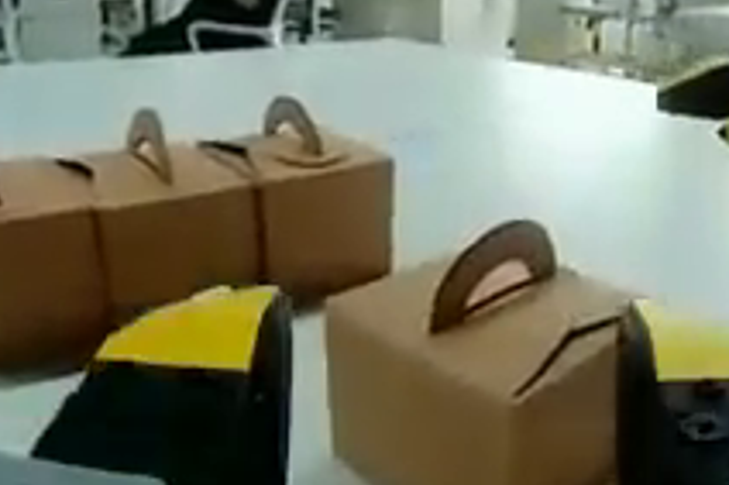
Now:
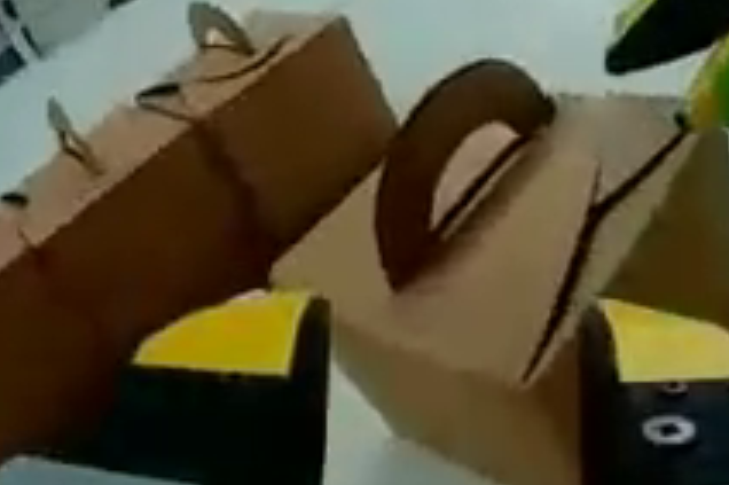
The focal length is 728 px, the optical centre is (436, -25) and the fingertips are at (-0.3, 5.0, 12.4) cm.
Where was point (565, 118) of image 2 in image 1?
[559, 280]
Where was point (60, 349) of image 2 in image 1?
[79, 287]
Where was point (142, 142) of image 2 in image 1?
[206, 178]
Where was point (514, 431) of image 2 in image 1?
[475, 448]
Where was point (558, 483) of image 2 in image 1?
out of view
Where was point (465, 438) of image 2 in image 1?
[416, 472]
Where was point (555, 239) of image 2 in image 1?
[543, 339]
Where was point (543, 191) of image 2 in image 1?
[538, 314]
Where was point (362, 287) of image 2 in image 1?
[406, 324]
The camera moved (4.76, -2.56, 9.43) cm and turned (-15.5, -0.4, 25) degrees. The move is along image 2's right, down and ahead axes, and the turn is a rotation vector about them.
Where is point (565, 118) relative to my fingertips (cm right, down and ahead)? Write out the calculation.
Same point in image 1: (559, 280)
Lens distortion: too large to triangulate
Depth by eye ≈ 19.8 cm
Right of the camera = (x - centre x) · depth / focal length = (565 - 436) · 19.8 / 728 = 3.5 cm
Down from the camera = (y - centre y) · depth / focal length = (118 - (-25)) · 19.8 / 728 = 3.9 cm
From the fingertips = (right, down, depth) - fingertips = (3.5, 3.9, 19.8) - (-0.3, 5.0, 12.4) = (3.8, -1.1, 7.4) cm
Between the fingers? no
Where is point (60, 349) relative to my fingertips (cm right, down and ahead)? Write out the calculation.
Same point in image 1: (79, 287)
Lens distortion: too large to triangulate
Depth by eye ≈ 25.6 cm
Right of the camera ≈ -16.4 cm
Down from the camera ≈ 16.3 cm
From the fingertips = (right, down, depth) - fingertips = (-16.4, 16.3, 25.6) - (-0.3, 5.0, 12.4) = (-16.1, 11.3, 13.2) cm
Between the fingers? no
